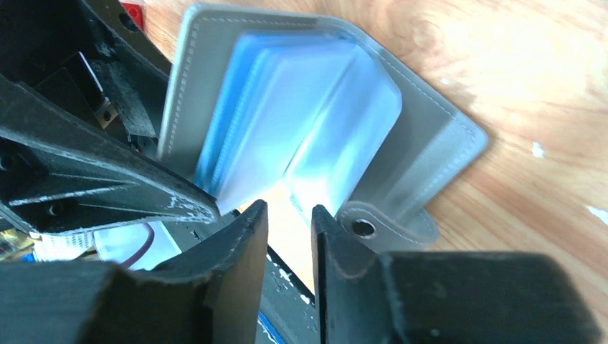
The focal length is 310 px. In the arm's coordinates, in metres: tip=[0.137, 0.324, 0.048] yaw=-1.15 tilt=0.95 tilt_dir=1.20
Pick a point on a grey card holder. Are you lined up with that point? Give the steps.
Grey card holder: pixel (436, 140)
Where the gripper would land if lowered straight down: (327, 193)
Error right in the picture: about 0.054 m
Error up in the picture: about 0.035 m
Picture right, in the arm's axes = (cos(yaw), sin(yaw)) = (cos(-1.15), sin(-1.15)) = (0.408, -0.913)
Picture up, in the arm's axes = (-sin(yaw), cos(yaw)) = (0.913, 0.408)
Move = error right * picture right + error up * picture up = 0.054 * (0.408, -0.913) + 0.035 * (0.913, 0.408) = (0.054, -0.035) m
Target = tip + move = (0.137, 0.324) + (0.054, -0.035) = (0.191, 0.289) m
Length of the move = sqrt(0.054^2 + (-0.035)^2) = 0.064 m
Lined up (within 0.02 m)? 0.064 >= 0.02, so no
